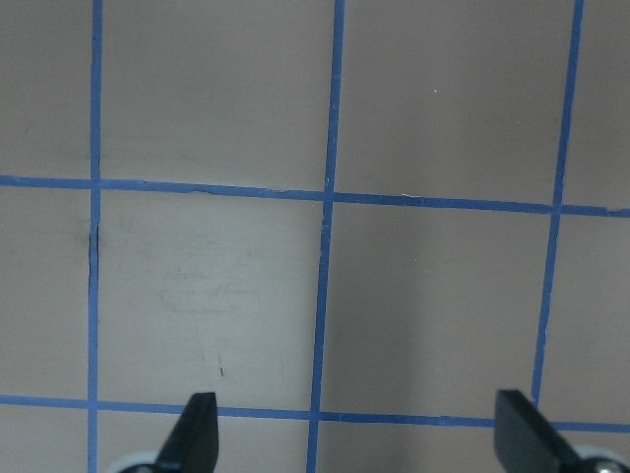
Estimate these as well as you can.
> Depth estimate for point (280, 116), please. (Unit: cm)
46.6 cm
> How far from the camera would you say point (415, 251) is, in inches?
19.0 in
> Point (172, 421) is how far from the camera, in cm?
49.5 cm
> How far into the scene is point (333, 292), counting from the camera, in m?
0.485 m
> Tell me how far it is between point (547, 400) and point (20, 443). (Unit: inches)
22.9 in
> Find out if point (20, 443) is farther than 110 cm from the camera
nope
